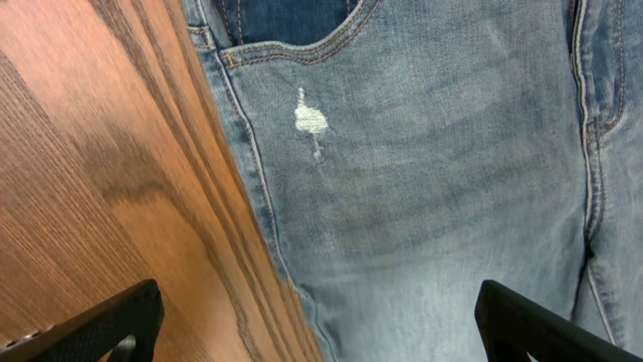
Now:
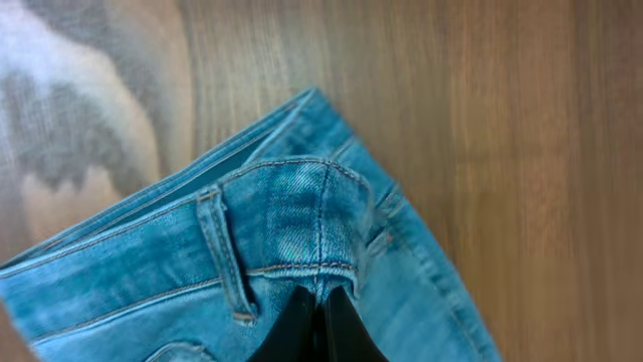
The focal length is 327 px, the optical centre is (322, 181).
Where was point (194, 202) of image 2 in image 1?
out of view
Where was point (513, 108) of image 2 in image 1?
out of view
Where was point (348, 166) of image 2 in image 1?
out of view
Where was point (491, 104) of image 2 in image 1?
out of view
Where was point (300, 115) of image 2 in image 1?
out of view
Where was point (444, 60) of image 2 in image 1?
out of view
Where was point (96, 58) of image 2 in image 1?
out of view
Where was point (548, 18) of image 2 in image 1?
out of view
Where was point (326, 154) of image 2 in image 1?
out of view
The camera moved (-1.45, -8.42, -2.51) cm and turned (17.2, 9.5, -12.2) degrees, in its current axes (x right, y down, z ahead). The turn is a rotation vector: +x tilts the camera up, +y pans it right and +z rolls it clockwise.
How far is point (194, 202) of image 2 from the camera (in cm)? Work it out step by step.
Same point in image 1: out of view, so can't triangulate
Depth ≈ 19.9 cm
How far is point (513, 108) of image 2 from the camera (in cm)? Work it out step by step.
Same point in image 1: out of view, so can't triangulate
Depth ≈ 24.9 cm
